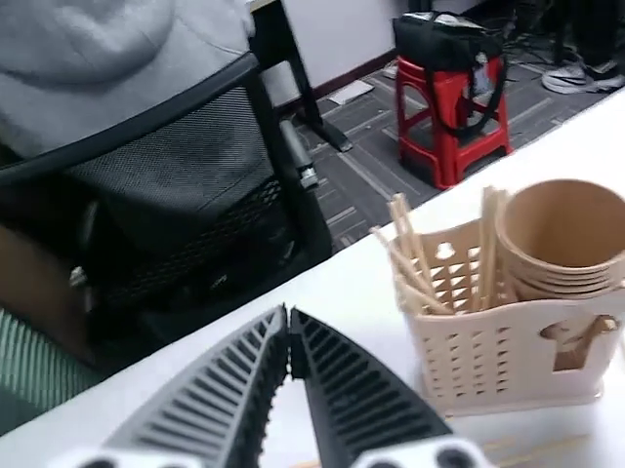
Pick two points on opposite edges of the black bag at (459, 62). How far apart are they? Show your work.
Real size ≈ 24.9 cm
Opposite edges: (426, 82), (498, 40)
Size in pixels = √((498 - 426)² + (82 - 40)²) = 83 px
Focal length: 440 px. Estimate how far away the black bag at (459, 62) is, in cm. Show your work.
Distance from the camera = focal length × real size / size in pixels = 440 × 24.9 / 83 = 132.0 cm
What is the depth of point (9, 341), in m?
0.990
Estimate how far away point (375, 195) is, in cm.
164.5
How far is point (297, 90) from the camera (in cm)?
202.9
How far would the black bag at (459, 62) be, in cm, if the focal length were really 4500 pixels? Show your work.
Distance from the camera = focal length × real size / size in pixels = 4500 × 24.9 / 83 = 1350.0 cm
